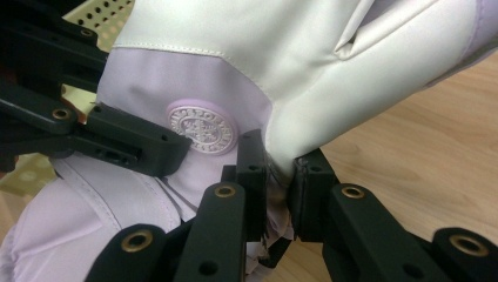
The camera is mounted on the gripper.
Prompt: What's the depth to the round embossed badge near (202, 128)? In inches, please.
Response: 3.7 in.

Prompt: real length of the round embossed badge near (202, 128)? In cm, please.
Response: 2.7 cm.

